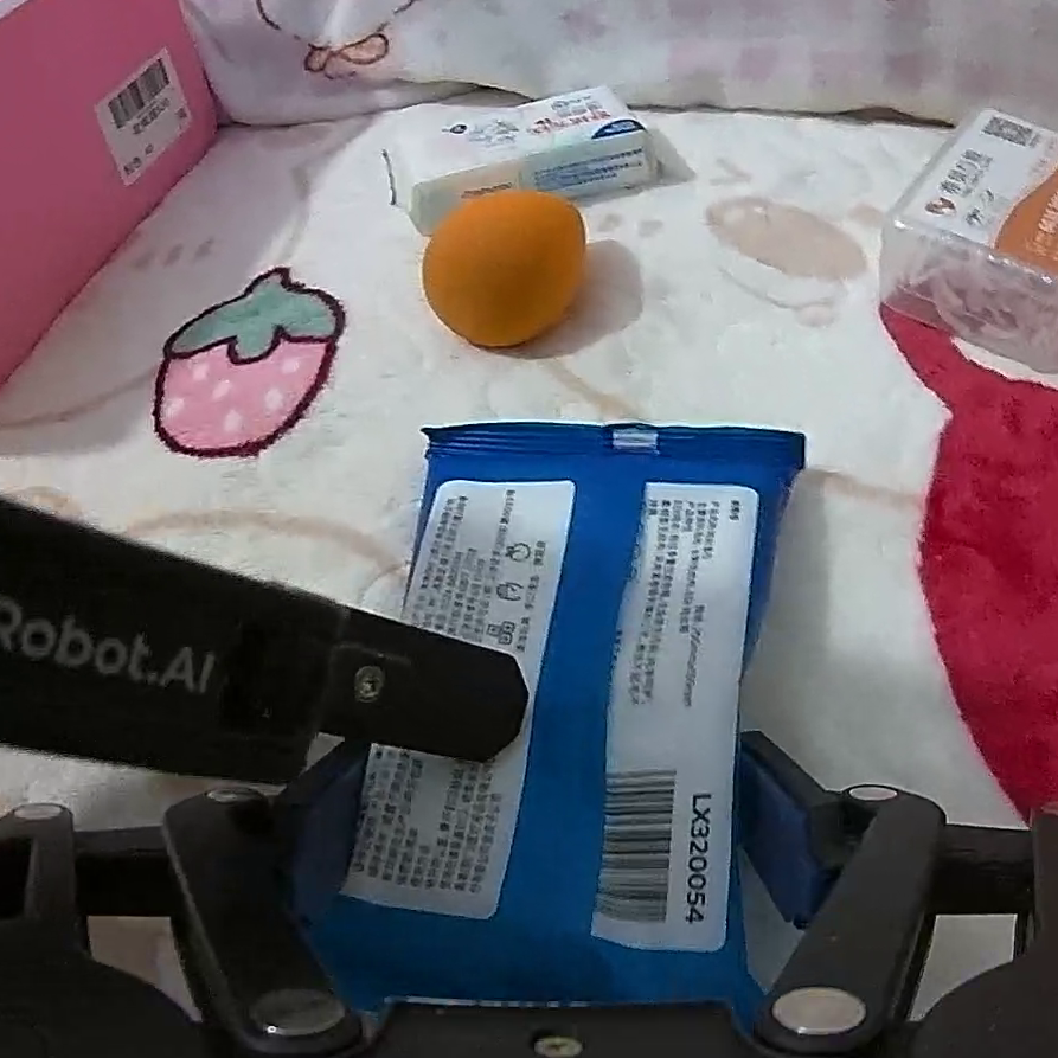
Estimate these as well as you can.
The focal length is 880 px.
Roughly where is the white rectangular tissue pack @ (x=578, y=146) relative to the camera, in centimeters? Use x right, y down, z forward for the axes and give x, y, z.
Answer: (0.7, -12.8, 25.5)
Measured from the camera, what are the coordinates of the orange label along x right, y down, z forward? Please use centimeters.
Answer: (13.1, -8.8, 19.8)
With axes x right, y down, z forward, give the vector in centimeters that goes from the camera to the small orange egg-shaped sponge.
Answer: (-1.3, -7.7, 21.5)
